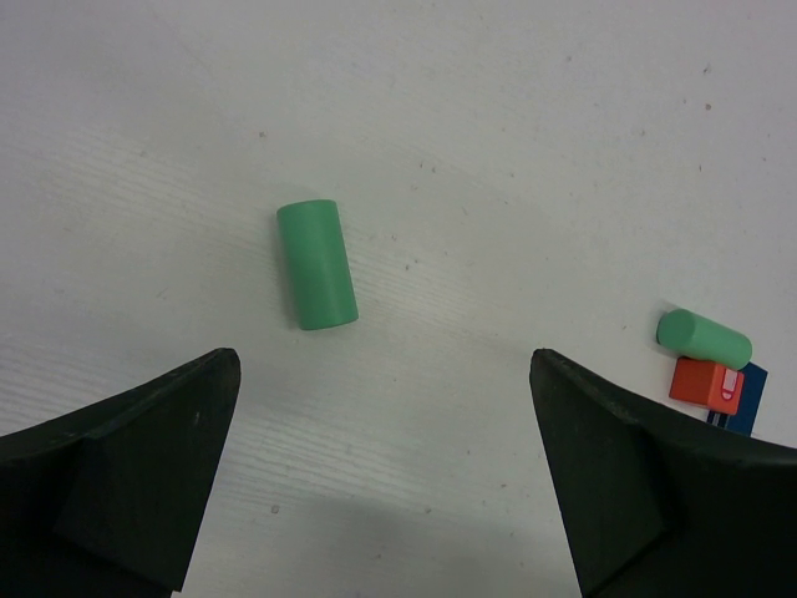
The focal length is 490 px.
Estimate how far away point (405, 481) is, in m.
0.271
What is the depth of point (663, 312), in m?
0.347
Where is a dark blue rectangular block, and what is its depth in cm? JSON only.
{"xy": [754, 395], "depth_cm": 36.3}
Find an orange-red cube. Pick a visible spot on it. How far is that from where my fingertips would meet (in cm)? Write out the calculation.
Where the fingertips would meet: pixel (379, 383), depth ≈ 14.8 cm
Orange-red cube: pixel (710, 385), depth ≈ 32.5 cm
Forward = object depth - fingertip depth = 32.5 - 14.8 = 17.7 cm
Right of the fingertips ≈ 21.4 cm
Down from the fingertips ≈ 3.1 cm
Straight-line distance = sqrt(forward^2 + right^2 + down^2) = sqrt(17.7^2 + 21.4^2 + 3.1^2) = 27.9 cm
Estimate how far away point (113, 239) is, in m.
0.219
